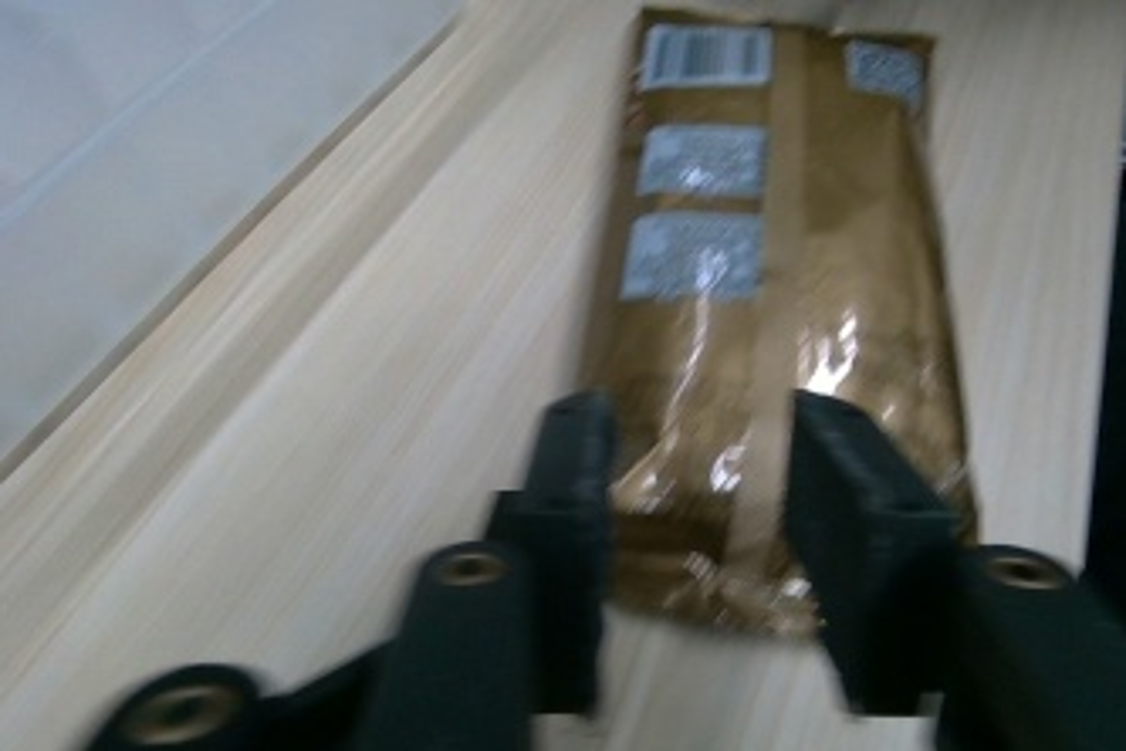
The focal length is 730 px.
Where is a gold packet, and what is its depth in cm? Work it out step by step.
Position in the image: (772, 262)
Endpoints: (589, 335), (946, 302)
Span in pixels = sqrt((946 - 589)^2 + (335 - 302)^2) = 359 px
Physical span ≈ 8.1 cm
Depth = focal length * physical span / span in pixels = 730 * 8.1 / 359 = 16.5 cm
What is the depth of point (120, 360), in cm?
17.0
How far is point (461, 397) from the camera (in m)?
0.173
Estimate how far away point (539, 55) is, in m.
0.234
